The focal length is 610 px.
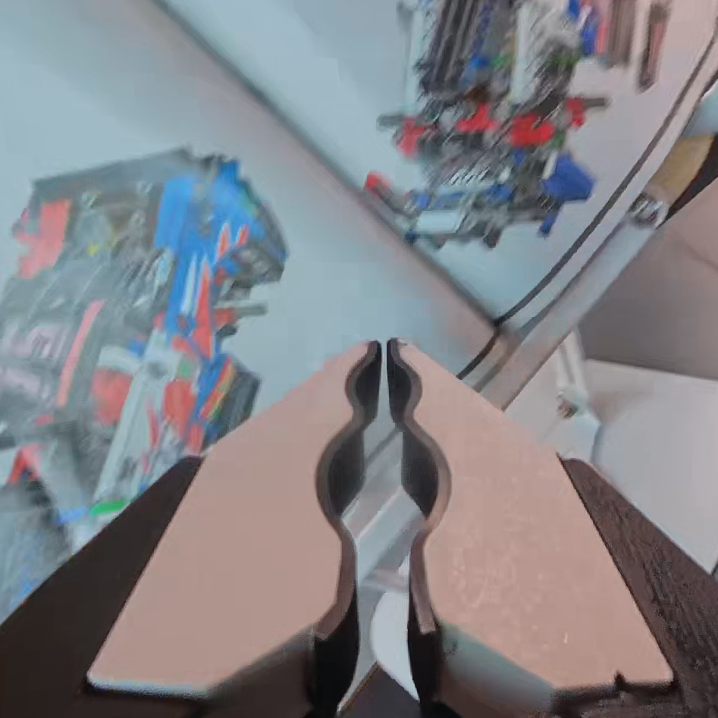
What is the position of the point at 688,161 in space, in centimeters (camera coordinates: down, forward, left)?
(-7.0, 22.3, -12.1)

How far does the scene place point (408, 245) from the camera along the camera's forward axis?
7.62 inches

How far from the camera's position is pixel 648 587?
72 millimetres

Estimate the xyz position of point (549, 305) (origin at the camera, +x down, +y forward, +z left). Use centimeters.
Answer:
(-1.6, 19.4, -6.2)

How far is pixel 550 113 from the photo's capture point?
0.634 feet

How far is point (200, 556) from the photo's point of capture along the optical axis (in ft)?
0.256

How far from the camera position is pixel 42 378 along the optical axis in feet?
0.580

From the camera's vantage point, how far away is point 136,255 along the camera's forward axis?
180mm

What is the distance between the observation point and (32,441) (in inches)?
6.95

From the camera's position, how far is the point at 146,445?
7.15 inches

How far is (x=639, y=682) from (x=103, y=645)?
0.058 metres

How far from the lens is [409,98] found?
188mm

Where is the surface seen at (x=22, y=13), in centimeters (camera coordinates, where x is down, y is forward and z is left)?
(-8.9, 17.2, 8.7)
